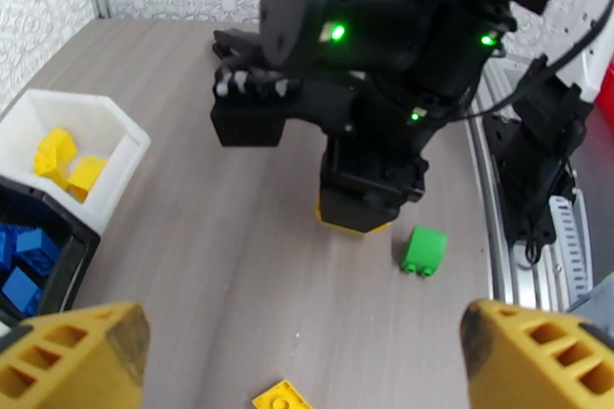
Facing the same way as the lens, would the blue brick at <24, 293> be off to your left or right? Answer: Left.
Going to the blue brick at <24, 293> after the yellow lego at <281, 404>, would the gripper head left or right? Answer: Left.
